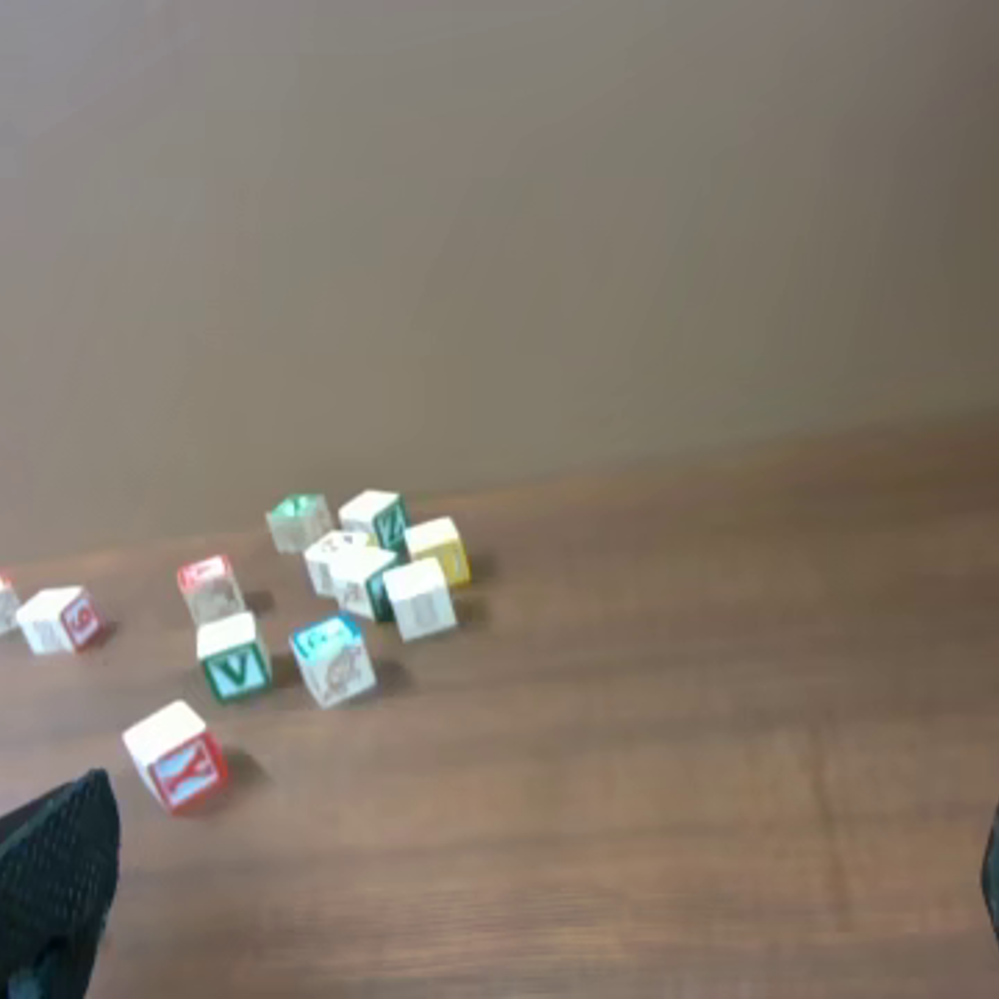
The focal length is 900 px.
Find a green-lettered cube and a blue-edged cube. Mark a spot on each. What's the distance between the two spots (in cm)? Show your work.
Green-lettered cube: pixel (231, 647), depth ≈ 45.3 cm
Blue-edged cube: pixel (328, 650), depth ≈ 43.2 cm
Offset in the image plane ≈ 5.4 cm
Depth offset = 45.3 - 43.2 = 2.1 cm
Distance = √(offset in the image plane² + depth offset²) = √(5.4² + 2.1²) = 5.8 cm
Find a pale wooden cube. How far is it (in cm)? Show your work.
Location: (414, 584)
Edges: (410, 565), (430, 635)
Apparent size = √((430 - 410)² + (635 - 565)²) = 73 px
Real size ≈ 3.9 cm
Distance = focal length · real size / apparent size = 900 · 3.9 / 73 = 48.1 cm
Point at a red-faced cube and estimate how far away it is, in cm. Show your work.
Location: (56, 620)
Edges: (28, 637), (90, 606)
Apparent size = √((90 - 28)² + (637 - 606)²) = 69 px
Real size ≈ 3.9 cm
Distance = focal length · real size / apparent size = 900 · 3.9 / 69 = 50.9 cm
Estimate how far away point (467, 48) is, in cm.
52.3
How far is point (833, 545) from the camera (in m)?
0.491
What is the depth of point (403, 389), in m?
0.622
